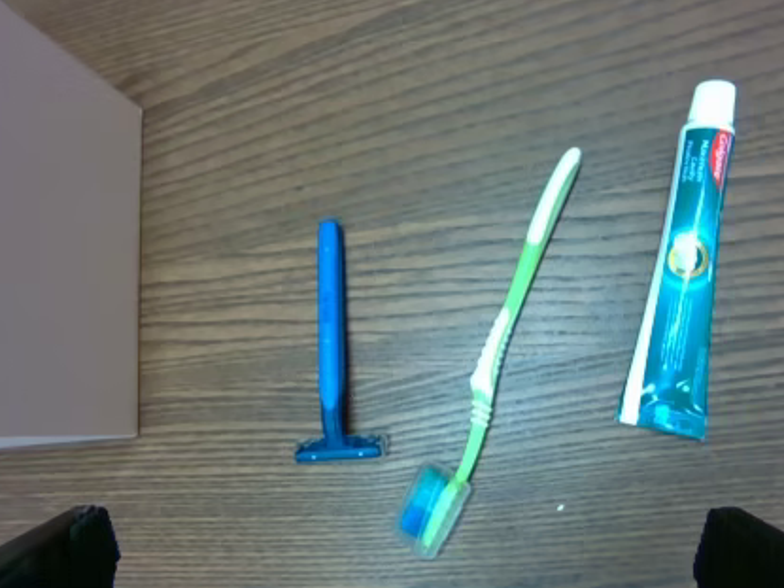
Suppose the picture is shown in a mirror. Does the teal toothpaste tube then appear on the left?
yes
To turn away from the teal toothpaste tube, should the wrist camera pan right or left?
left
